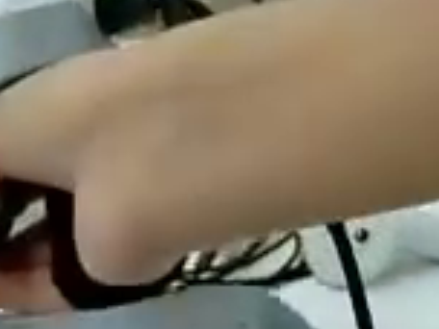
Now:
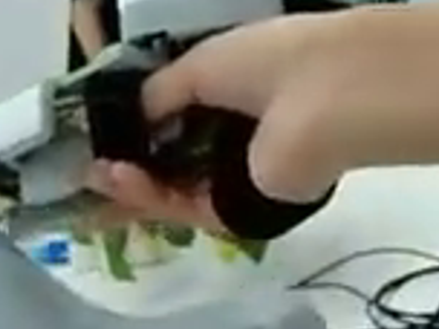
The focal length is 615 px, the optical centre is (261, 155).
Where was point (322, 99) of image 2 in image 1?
moved
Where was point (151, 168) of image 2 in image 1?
moved
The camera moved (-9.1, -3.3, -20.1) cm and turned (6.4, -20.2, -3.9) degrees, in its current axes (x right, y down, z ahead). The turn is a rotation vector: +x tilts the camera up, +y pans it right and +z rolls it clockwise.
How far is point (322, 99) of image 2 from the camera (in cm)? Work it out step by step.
Match in image 1: it moved, so can't triangulate
Depth by eye ≈ 18.7 cm
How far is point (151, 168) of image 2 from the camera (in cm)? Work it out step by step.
Match in image 1: it moved, so can't triangulate
Depth by eye ≈ 22.6 cm
